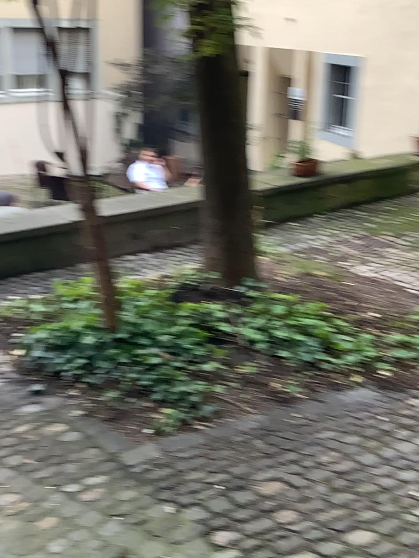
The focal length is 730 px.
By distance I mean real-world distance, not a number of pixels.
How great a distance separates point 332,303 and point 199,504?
218 cm

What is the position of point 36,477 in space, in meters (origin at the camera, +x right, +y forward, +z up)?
(-0.67, 2.85, -0.77)

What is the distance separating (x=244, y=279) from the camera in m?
4.73

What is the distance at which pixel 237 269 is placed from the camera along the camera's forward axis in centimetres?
470

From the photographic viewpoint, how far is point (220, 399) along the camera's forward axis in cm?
351

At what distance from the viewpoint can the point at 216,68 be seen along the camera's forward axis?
12.7ft

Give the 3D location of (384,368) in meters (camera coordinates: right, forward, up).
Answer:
(0.91, 3.90, -0.46)

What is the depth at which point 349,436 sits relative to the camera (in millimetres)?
3205

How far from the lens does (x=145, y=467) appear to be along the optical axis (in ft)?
9.59

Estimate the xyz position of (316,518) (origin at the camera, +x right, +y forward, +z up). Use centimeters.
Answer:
(36, 259, -82)

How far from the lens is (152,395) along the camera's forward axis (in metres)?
3.53

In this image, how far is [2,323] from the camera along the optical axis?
15.0 feet

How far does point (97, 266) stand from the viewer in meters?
3.87

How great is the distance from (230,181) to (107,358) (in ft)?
4.45
